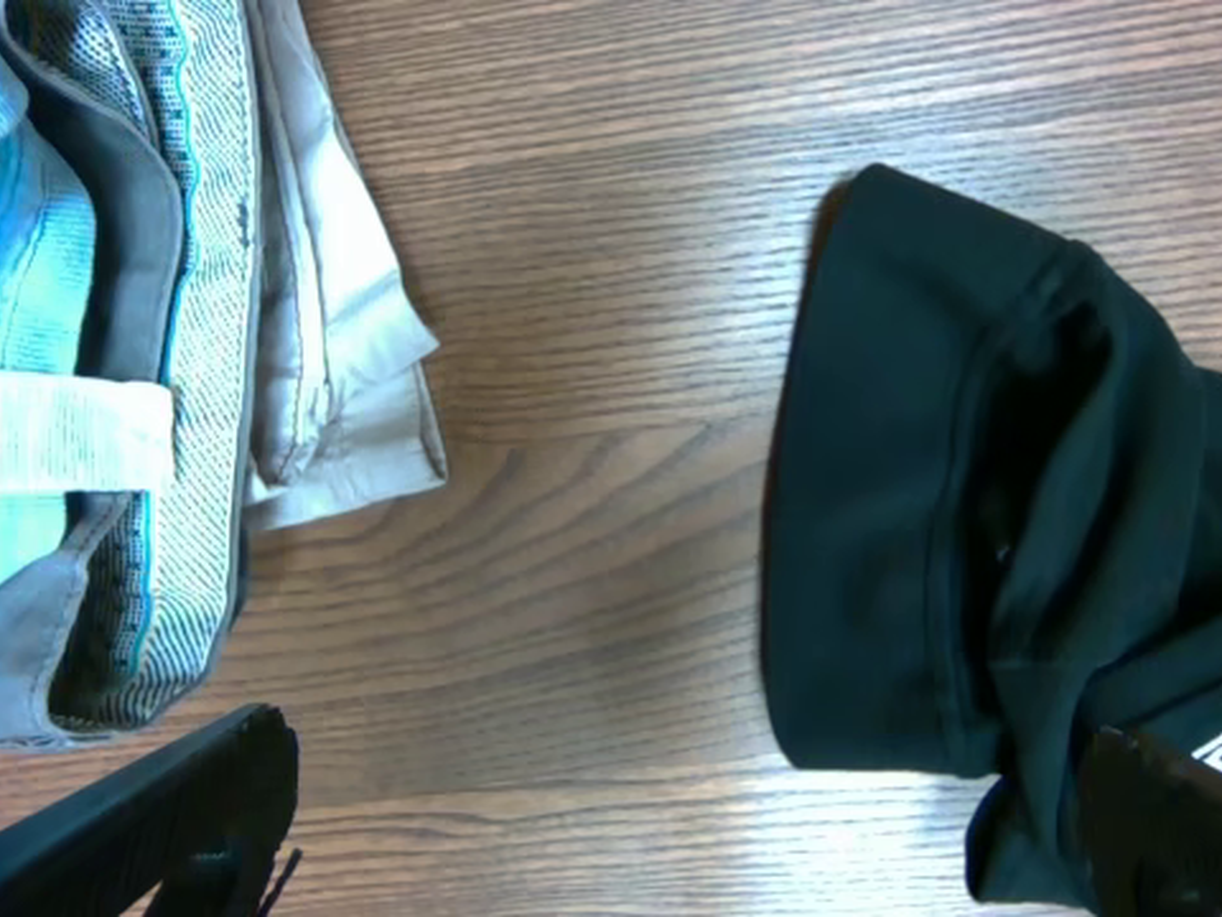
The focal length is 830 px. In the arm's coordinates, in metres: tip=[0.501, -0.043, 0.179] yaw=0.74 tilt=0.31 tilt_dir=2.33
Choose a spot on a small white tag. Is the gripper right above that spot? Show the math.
Small white tag: at (24, 431)
Spot straight below the gripper: (693, 483)
Error right in the image ≈ -0.147 m
Error up in the image ≈ 0.026 m
Image right, in the arm's axes = (cos(yaw), sin(yaw)) = (cos(0.74), sin(0.74)) = (0.738, 0.674)
Image up, in the arm's axes = (-sin(yaw), cos(yaw)) = (-0.674, 0.738)
Move = error right × image right + error up × image up = -0.147 × (0.738, 0.674) + 0.026 × (-0.674, 0.738) = (-0.126, -0.080) m
New position = tip + move = (0.501, -0.043) + (-0.126, -0.080) = (0.375, -0.123) m
Length of the move = √((-0.126)² + (-0.080)²) = 0.149 m
Lined up (within 0.02 m)? 0.149 ≥ 0.02, so no
